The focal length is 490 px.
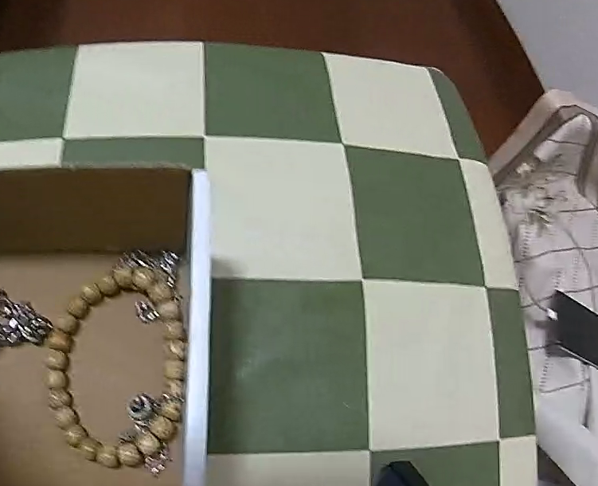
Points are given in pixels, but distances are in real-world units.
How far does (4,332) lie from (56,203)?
6.9 centimetres

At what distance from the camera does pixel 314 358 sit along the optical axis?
222mm

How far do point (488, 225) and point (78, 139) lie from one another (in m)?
0.24

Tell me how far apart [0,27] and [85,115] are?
33.22 inches

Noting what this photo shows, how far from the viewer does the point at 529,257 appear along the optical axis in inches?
22.99

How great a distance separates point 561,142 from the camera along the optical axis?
0.57 m

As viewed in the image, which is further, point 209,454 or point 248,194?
point 248,194

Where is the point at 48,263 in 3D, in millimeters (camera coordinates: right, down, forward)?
(-116, 7, 209)

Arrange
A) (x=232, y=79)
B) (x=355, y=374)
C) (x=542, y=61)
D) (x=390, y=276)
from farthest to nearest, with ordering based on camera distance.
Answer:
(x=542, y=61)
(x=232, y=79)
(x=390, y=276)
(x=355, y=374)

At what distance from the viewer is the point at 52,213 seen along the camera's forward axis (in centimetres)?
18.0

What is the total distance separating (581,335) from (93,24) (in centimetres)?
98.7

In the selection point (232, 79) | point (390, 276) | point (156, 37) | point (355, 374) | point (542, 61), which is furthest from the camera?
point (542, 61)

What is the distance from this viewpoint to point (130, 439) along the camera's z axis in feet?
0.60

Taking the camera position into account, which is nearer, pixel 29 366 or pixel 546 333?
pixel 29 366

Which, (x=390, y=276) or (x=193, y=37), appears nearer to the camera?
(x=390, y=276)

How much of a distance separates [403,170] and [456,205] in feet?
0.12

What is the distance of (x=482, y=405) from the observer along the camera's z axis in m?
0.23

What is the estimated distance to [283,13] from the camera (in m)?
0.97

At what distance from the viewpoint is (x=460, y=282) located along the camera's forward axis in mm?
257

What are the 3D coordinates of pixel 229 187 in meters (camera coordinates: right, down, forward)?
(-0.034, -0.028, 0.248)

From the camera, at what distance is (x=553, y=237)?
61.0 cm

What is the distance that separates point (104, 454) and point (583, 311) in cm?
61.6

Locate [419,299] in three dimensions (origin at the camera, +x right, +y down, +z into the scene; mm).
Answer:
(62, 27, 247)
